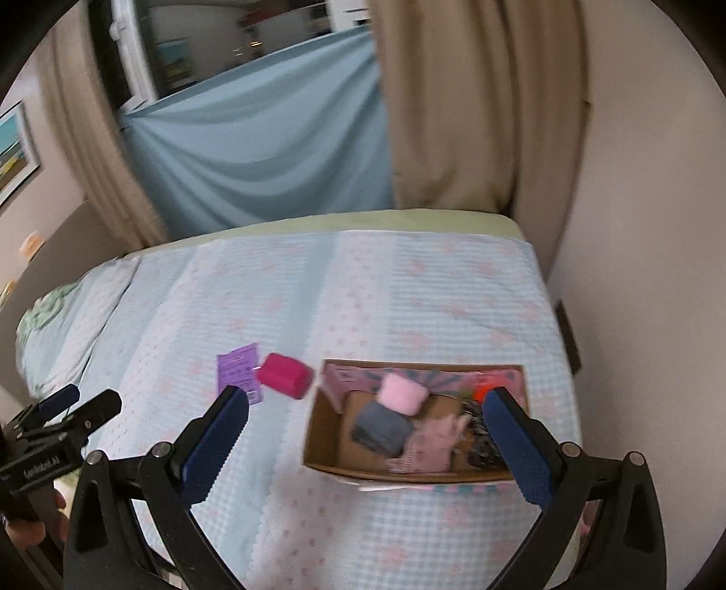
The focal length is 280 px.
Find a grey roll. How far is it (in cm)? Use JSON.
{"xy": [380, 429], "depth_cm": 37.0}
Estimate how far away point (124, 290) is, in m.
0.858
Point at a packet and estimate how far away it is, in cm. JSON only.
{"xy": [239, 371], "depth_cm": 55.0}
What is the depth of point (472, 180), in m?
0.691
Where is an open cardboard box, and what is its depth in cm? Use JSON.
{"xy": [327, 443], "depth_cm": 39.5}
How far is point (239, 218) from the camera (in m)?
1.168
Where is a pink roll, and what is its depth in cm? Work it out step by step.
Position in the image: (403, 394)
Edges: (394, 411), (409, 378)
Span in pixels = √((409 - 394)² + (411 - 378)²) = 36 px
Physical span ≈ 5.2 cm
Depth = focal length · physical span / span in pixels = 280 · 5.2 / 36 = 40.4 cm
